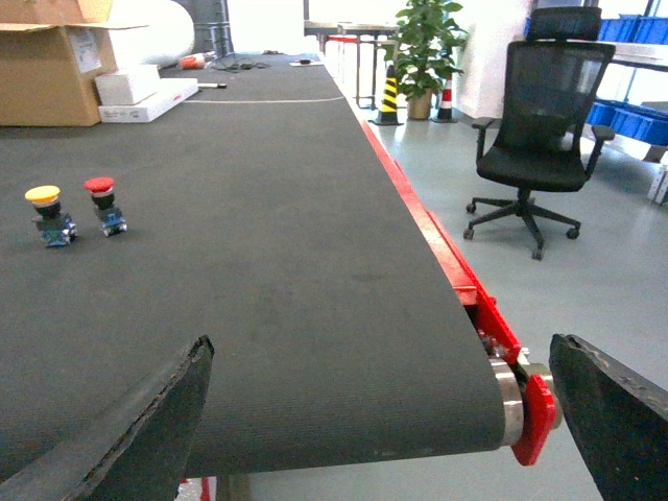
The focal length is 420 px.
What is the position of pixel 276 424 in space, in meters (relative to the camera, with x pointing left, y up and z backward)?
(0.055, -0.142, -0.359)

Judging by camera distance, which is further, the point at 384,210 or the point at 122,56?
the point at 122,56

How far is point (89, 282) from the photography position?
50.8 cm

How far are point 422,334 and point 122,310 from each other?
0.327 metres

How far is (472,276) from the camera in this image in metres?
0.539

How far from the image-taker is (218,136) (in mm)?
1093

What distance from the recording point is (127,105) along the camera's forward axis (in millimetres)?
1188

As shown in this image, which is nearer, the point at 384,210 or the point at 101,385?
the point at 101,385

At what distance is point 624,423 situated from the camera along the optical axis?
76 millimetres

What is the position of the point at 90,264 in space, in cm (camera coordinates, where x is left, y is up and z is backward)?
(32.4, -0.7, -54.2)

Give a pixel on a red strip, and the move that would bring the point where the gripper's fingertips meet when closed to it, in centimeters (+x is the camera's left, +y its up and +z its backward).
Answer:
(437,252), offset (-12.8, 3.3, -48.8)

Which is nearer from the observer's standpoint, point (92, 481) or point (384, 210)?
point (92, 481)

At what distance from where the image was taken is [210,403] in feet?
1.182

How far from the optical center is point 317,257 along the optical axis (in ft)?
1.863

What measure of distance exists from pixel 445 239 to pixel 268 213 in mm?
286

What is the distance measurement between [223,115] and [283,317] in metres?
1.034

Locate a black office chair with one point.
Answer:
(542, 125)

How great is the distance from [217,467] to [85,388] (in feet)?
0.452

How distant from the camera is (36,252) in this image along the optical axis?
1.858 ft
